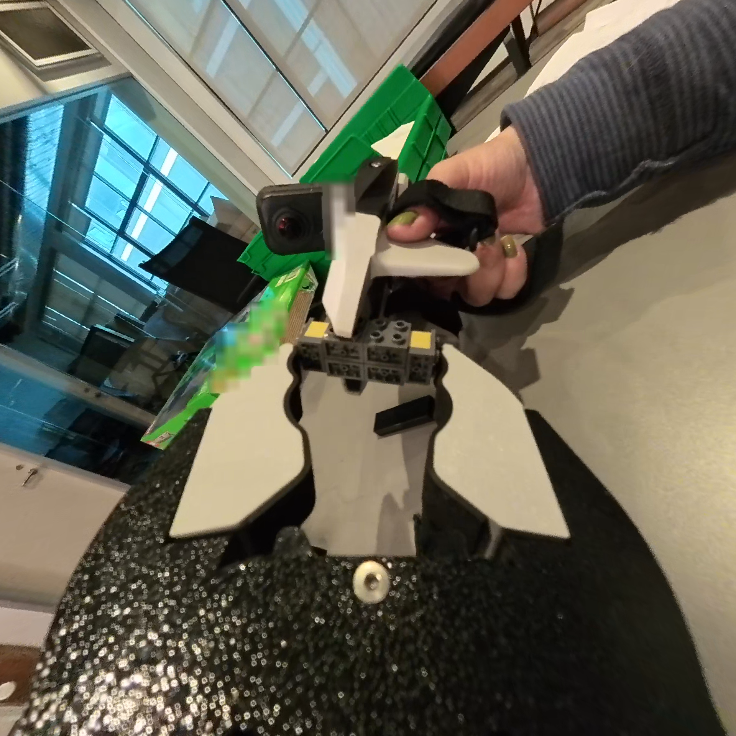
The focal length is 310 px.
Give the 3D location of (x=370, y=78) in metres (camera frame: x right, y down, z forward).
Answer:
(0.021, -2.863, 3.049)

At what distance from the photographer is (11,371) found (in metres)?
2.740

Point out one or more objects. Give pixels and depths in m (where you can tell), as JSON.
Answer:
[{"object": "loose black brick", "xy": [404, 416], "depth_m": 0.211}, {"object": "grey table", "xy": [637, 318], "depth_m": 0.149}, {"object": "green box", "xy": [223, 374]}]

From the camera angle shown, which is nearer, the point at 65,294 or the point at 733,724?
the point at 733,724

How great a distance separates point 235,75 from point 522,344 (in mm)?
4528

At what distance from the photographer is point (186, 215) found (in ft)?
14.090

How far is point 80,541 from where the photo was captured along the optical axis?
271.2 cm

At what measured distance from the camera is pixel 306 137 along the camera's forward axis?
3541mm

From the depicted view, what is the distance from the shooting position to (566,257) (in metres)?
0.200

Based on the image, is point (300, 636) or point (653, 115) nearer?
point (300, 636)

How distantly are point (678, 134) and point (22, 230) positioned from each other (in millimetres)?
5690

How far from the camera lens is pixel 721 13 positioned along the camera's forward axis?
12.7 centimetres

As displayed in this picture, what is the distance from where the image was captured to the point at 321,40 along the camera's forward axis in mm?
2905

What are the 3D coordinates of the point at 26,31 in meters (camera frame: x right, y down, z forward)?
(-2.679, -2.640, 2.424)

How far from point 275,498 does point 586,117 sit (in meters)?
0.212

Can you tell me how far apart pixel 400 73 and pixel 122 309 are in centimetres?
573.5

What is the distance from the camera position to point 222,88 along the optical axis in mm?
3310

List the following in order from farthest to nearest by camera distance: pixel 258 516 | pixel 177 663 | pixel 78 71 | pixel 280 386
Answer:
1. pixel 78 71
2. pixel 280 386
3. pixel 258 516
4. pixel 177 663
